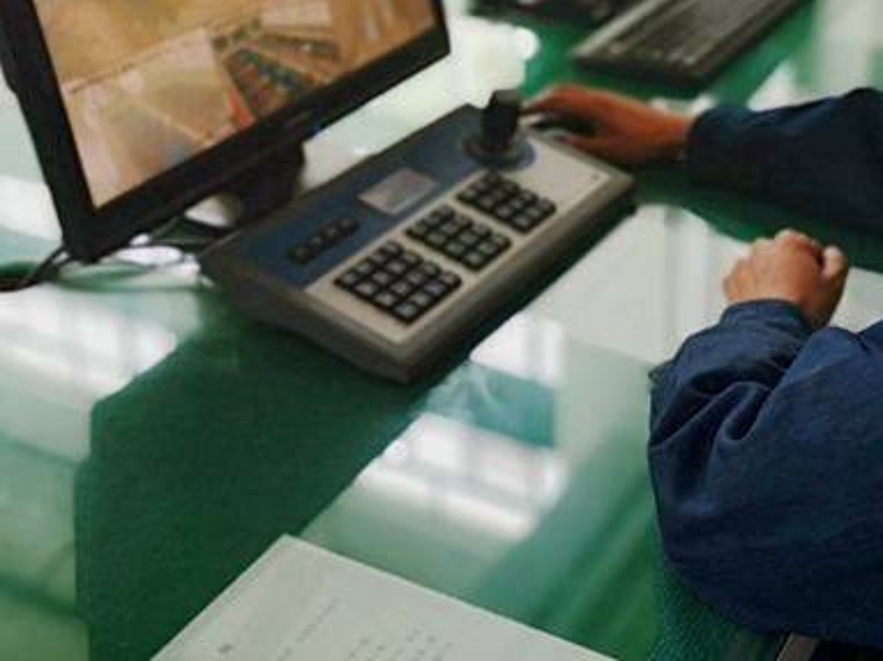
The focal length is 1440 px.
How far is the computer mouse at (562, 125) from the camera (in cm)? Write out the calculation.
Edge pixels: (523, 117), (593, 129)
True size: about 7.0 cm
Size in the image = sqrt((593 - 523)^2 + (129 - 117)^2) = 71 px
Depth = focal length * true size / size in the image = 1440 * 7.0 / 71 = 142.0 cm
